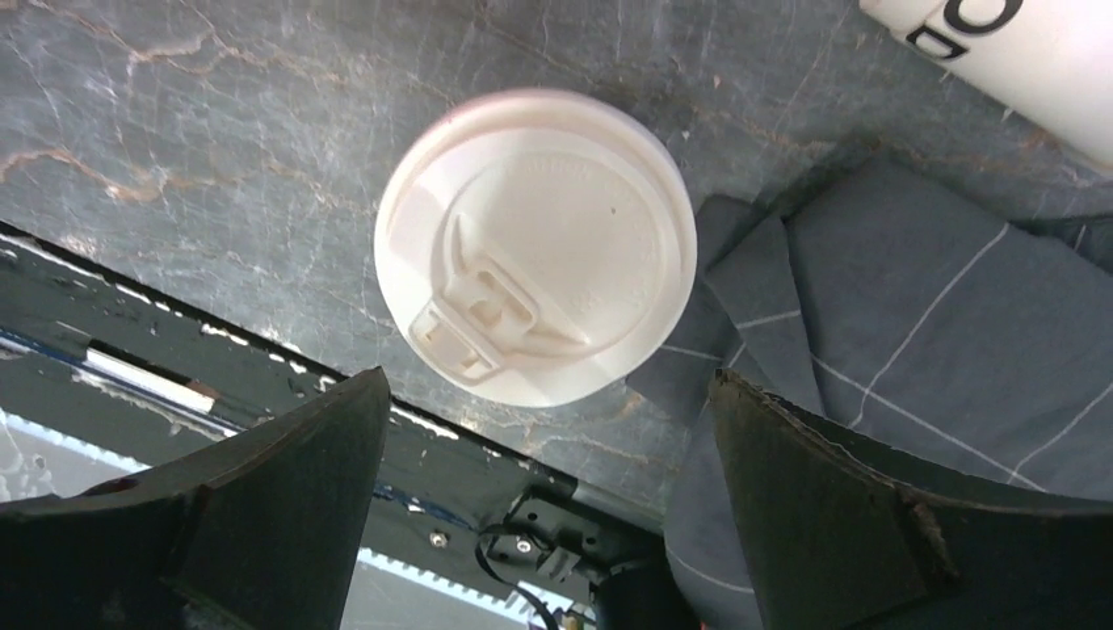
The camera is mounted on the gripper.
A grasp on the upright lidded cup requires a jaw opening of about 3.4 inches.
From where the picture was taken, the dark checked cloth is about 9.0 inches away.
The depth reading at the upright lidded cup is 5.7 inches.
